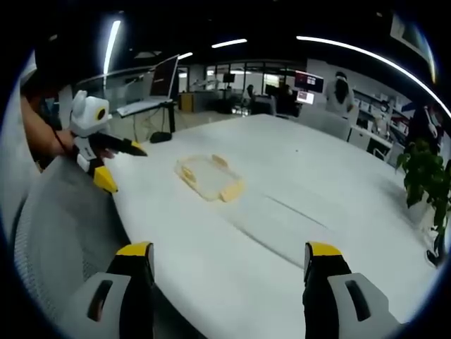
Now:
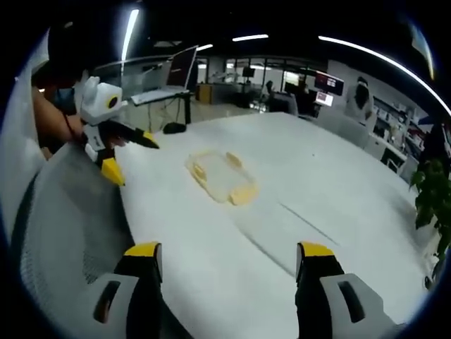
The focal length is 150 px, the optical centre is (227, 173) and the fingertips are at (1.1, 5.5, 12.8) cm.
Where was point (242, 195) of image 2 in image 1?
[231, 192]
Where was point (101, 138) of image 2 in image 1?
[92, 148]
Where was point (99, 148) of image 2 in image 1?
[91, 158]
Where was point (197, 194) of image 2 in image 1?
[187, 195]
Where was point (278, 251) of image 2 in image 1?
[271, 240]
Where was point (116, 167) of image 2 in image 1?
[108, 174]
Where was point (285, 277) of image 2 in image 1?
[281, 262]
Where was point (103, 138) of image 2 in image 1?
[93, 149]
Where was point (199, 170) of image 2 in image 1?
[188, 172]
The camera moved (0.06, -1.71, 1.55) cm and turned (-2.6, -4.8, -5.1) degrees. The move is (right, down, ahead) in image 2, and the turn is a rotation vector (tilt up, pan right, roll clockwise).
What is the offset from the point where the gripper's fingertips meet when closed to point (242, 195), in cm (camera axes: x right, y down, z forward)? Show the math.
Match in image 1: (231, 192)
Lens distortion: small
Corrected for the turn = (231, 192) rotated by (2.6, 4.8, 5.1) degrees = (242, 186)
Disparity in y = 186 - 195 = -9 px, too small to triangulate
Depth by eye ≈ 30.2 cm
Right of the camera ≈ 3.2 cm
Down from the camera ≈ 4.4 cm
Offset = (right, down, depth) - fingertips = (3.2, 4.4, 30.2) - (1.1, 5.5, 12.8) = (2.1, -1.1, 17.4) cm
Between the fingers? no
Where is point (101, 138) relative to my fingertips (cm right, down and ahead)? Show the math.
Match in image 1: (92, 148)
Lens distortion: too large to triangulate
Depth by eye ≈ 18.4 cm
Right of the camera ≈ -21.5 cm
Down from the camera ≈ -6.1 cm
Offset = (right, down, depth) - fingertips = (-21.5, -6.1, 18.4) - (1.1, 5.5, 12.8) = (-22.6, -11.6, 5.6) cm
Between the fingers? no
